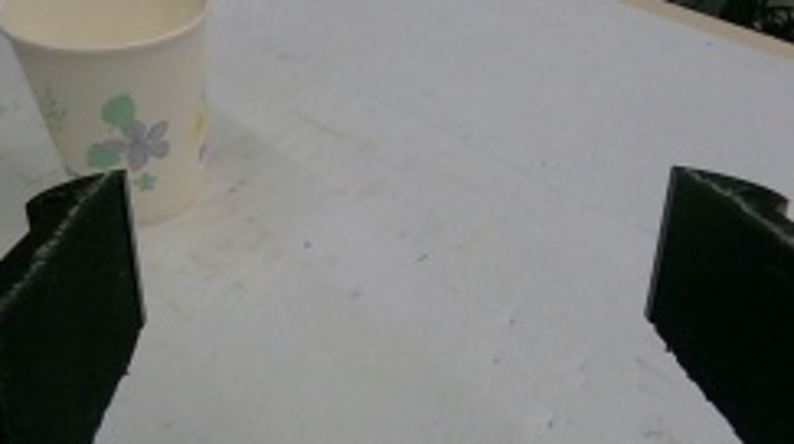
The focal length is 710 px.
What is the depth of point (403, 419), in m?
0.22
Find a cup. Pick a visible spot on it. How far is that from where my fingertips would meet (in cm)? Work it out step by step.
Where the fingertips would meet: at (395, 292), depth ≈ 11.2 cm
Cup: at (102, 21), depth ≈ 27.4 cm
Forward = object depth - fingertip depth = 27.4 - 11.2 = 16.2 cm
Right of the fingertips ≈ -10.0 cm
Down from the fingertips ≈ -9.5 cm
Straight-line distance = sqrt(forward^2 + right^2 + down^2) = sqrt(16.2^2 + (-10.0)^2 + (-9.5)^2) = 21.3 cm
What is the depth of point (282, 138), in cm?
32.7
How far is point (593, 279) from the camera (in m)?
0.27
